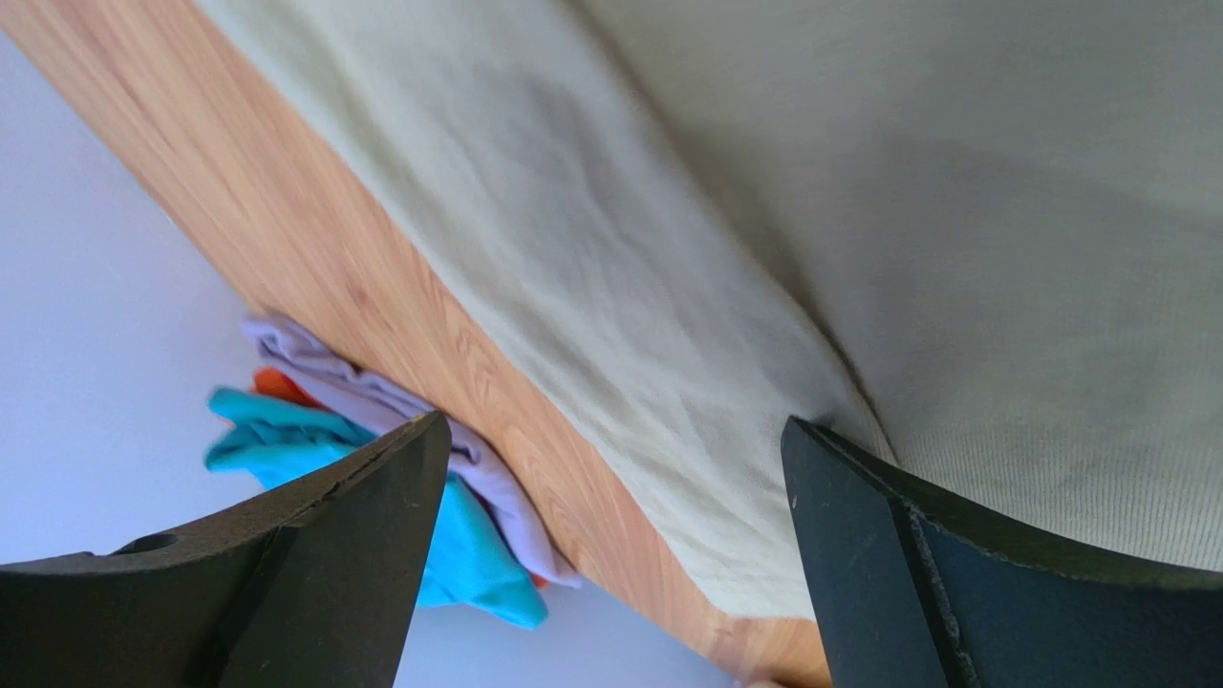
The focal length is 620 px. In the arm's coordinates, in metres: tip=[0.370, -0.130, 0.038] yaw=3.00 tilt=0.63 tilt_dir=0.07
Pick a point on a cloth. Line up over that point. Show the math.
Cloth: at (287, 438)
Going straight down, the gripper lands at: (664, 370)
Gap right in the image: about -0.235 m
Gap up in the image: about -0.236 m
Image right, in the arm's axes = (cos(yaw), sin(yaw)) = (cos(3.00), sin(3.00)) = (-0.990, 0.141)
Image up, in the arm's axes = (-sin(yaw), cos(yaw)) = (-0.141, -0.990)
Move = gap right * image right + gap up * image up = -0.235 * (-0.990, 0.141) + (-0.236) * (-0.141, -0.990) = (0.266, 0.201) m
New position = tip + move = (0.370, -0.130) + (0.266, 0.201) = (0.636, 0.071) m
Distance to move = sqrt(0.266^2 + 0.201^2) = 0.333 m
Lined up to begin with (within 0.02 m)? 0.333 >= 0.02, so no
